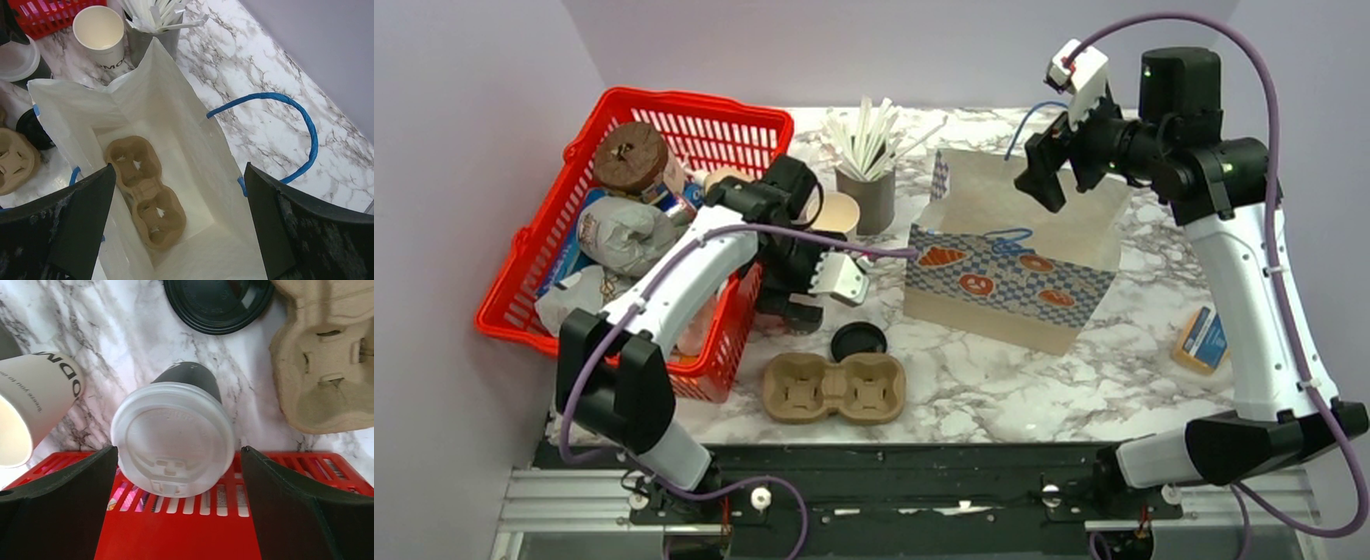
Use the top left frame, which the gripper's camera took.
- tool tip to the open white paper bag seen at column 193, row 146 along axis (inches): 5
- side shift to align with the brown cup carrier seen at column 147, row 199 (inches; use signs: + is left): +3
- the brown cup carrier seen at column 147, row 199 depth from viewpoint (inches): 17
